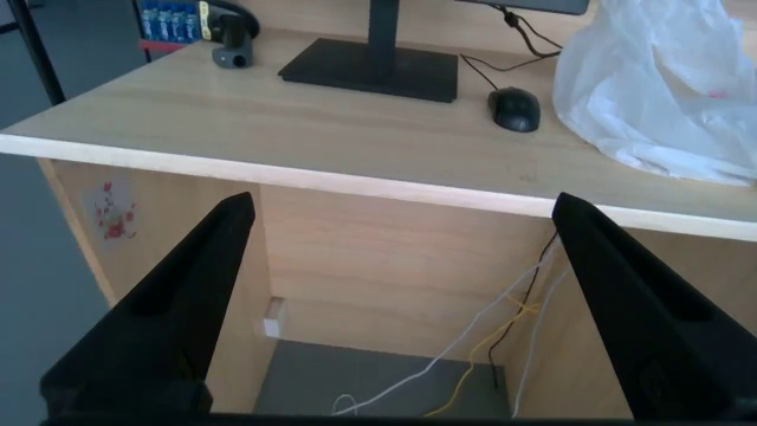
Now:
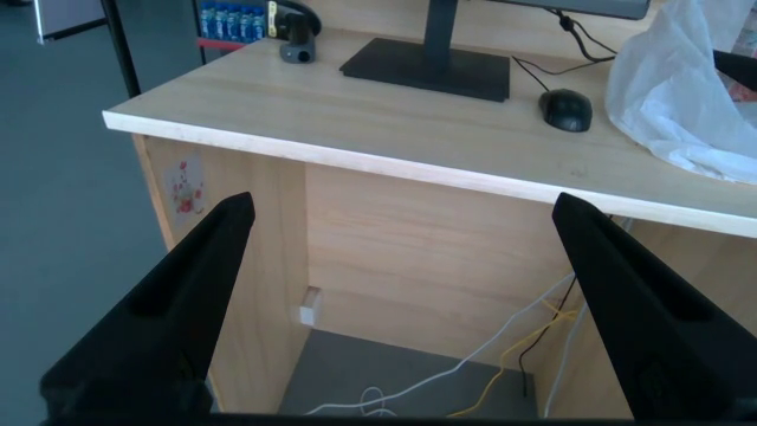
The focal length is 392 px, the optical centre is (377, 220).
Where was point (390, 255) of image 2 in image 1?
[353, 259]
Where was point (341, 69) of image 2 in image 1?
[280, 73]
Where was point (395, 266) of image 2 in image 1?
[359, 271]
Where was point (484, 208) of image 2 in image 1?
[444, 207]
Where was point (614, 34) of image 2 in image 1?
[558, 29]
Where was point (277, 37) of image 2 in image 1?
[212, 40]
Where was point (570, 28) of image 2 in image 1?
[515, 24]
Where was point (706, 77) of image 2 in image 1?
[647, 72]
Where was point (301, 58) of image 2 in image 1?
[236, 63]
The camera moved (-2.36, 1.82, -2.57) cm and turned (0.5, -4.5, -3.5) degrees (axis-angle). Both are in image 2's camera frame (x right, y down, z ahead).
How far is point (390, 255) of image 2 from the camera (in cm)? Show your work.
In image 1: (353, 259)
Lens distortion: small
With the camera's turn undone = (353, 259) rotated by (-0.5, 4.5, 3.5) degrees = (381, 262)
Disparity in x = 381 - 390 = -9 px, too small to triangulate
Depth ≈ 107.7 cm
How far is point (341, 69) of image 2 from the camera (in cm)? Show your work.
In image 1: (280, 73)
Lens distortion: small
With the camera's turn undone = (280, 73) rotated by (-0.5, 4.5, 3.5) degrees = (321, 74)
Disparity in x = 321 - 341 = -20 px
Pixels from centre = 321 - 377 = -56 px
Depth = (focal length × move right - pixels from centre × move ahead) / disparity = (392 × (-2.36) - (-56) × (-2.57)) / (-20) = (-925.12 - 143.92) / (-20) = -1069.04 / (-20) = 53.5 cm
